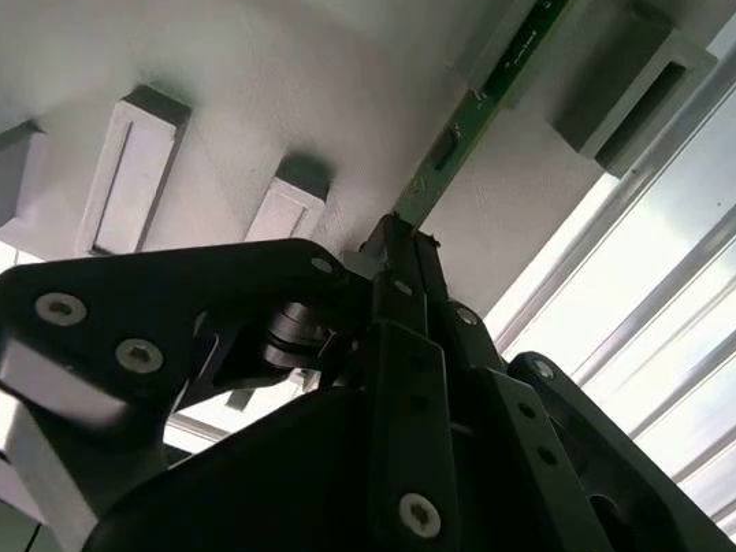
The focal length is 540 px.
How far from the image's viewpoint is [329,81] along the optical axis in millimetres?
156

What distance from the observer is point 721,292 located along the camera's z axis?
200 millimetres

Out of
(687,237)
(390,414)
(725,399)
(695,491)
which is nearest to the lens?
(390,414)

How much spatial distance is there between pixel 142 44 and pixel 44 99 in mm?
37

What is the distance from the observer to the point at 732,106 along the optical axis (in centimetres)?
16.5

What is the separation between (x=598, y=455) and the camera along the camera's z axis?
0.105m

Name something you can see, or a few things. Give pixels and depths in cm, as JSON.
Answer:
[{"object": "ram", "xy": [472, 108], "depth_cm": 14.5}]

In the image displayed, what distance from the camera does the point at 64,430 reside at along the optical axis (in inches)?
2.75

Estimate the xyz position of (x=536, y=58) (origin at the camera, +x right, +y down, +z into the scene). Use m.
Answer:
(0.040, -0.052, 0.129)

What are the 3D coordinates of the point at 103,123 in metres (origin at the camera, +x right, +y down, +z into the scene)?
(-0.080, -0.046, 0.163)

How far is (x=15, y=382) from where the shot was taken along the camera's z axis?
0.070 m

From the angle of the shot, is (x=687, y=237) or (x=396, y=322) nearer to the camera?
(x=396, y=322)

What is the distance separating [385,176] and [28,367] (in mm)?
122

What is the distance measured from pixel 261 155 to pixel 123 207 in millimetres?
46

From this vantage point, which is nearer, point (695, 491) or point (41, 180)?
point (41, 180)

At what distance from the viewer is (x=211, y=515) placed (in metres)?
0.061

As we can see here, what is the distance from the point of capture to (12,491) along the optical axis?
0.080 metres

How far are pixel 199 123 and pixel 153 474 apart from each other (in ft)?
0.392
